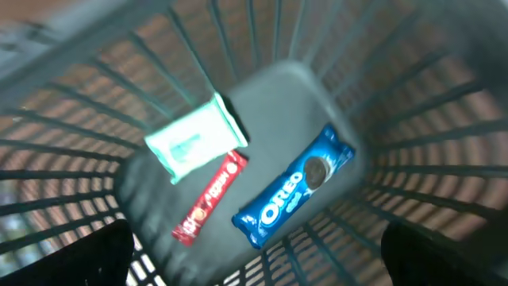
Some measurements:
Input: What side-to-side motion aligns the claw with the red bar? Give it in centimetres.
Output: From here, 6.6 centimeters left.
Input: Align with the cookie pack at pixel (294, 198): left or right?
Output: right
Input: Looking at the image, how far left or right of the fingertips is the wipes pack at pixel (194, 139)? Give it in centimetres.
Output: It's 8.9 centimeters left.
Input: Need depth of the cookie pack at pixel (294, 198) from the camera. Give it in centimetres.
Output: Its depth is about 36.5 centimeters.
Input: How far back from the lens is the wipes pack at pixel (194, 139)? Give it in centimetres.
Output: 37.7 centimeters.
